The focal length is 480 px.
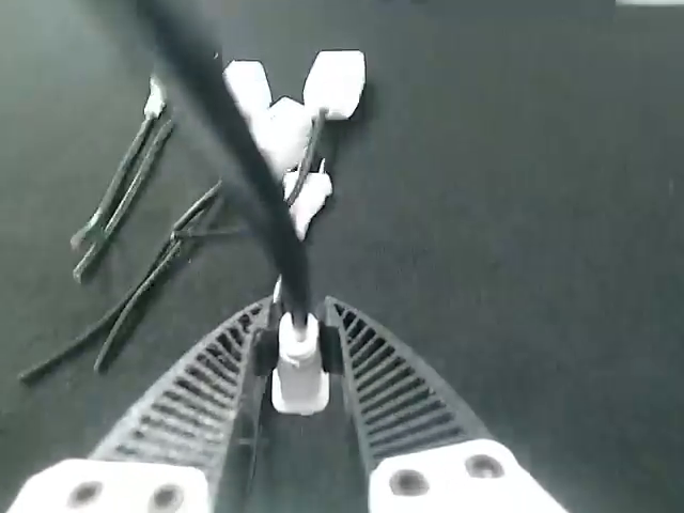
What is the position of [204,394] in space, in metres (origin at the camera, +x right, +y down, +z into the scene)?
(-0.025, 0.028, 0.093)

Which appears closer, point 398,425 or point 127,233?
point 398,425

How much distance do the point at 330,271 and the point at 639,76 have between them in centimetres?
22.4

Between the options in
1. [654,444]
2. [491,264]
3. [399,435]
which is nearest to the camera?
[399,435]

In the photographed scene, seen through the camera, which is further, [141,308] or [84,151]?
[84,151]

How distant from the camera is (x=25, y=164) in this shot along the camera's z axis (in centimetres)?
30.6

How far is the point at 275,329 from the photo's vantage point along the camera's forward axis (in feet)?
0.388

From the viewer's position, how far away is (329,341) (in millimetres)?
119

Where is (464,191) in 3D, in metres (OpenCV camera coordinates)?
(0.066, -0.029, 0.249)

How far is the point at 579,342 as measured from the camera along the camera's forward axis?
0.192 meters

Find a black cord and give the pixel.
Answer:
[231,139]

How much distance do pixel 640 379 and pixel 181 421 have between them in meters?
0.170

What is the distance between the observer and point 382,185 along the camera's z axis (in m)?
0.259

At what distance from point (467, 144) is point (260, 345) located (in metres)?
0.199

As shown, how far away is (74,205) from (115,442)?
0.231 meters

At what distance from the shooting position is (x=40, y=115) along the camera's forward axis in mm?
338

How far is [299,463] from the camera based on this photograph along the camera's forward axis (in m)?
0.176

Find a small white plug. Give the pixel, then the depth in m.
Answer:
(298, 377), 0.123 m

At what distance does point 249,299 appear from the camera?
0.731 ft
